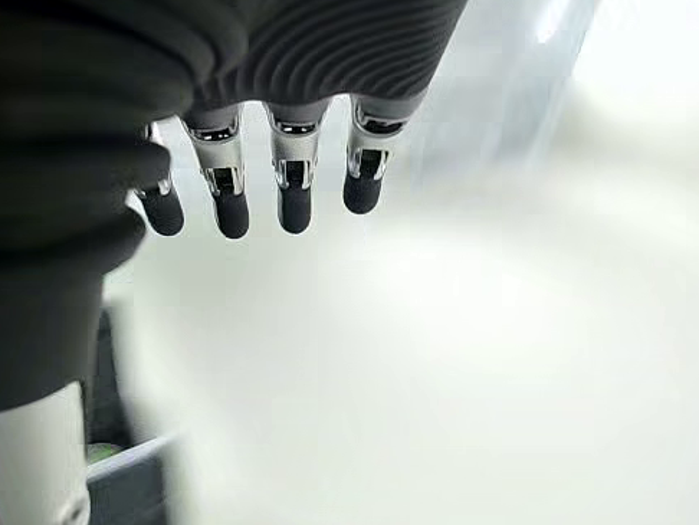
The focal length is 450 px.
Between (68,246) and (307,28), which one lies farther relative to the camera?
(307,28)

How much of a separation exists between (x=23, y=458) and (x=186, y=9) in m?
0.061

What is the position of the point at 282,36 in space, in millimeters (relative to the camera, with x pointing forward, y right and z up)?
(79, -11, 37)

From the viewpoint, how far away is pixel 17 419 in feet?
0.173

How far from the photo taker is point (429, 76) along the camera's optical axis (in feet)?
0.345

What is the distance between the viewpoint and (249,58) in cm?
8.1

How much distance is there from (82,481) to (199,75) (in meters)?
0.066

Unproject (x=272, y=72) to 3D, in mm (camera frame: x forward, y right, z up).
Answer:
(87, -15, 35)

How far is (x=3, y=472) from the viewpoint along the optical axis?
5.4 centimetres

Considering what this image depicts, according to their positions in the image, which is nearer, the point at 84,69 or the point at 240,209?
the point at 84,69

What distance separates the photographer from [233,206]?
19.4cm

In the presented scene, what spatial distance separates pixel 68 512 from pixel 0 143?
0.055 metres

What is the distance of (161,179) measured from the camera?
0.223 ft

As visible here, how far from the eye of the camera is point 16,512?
0.186ft

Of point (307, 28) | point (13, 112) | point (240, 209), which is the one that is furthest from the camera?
point (240, 209)

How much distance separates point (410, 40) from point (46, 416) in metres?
0.086

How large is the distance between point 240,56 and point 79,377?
0.055 m

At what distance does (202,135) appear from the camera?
0.534 feet

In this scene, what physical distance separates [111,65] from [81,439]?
0.177 feet

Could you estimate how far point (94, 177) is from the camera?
0.170ft

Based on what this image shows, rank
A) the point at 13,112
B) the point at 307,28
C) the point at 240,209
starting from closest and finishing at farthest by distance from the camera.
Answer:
the point at 13,112
the point at 307,28
the point at 240,209

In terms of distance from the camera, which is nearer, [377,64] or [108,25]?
[108,25]

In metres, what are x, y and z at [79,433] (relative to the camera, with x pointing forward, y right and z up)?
(0.064, -0.042, -0.027)
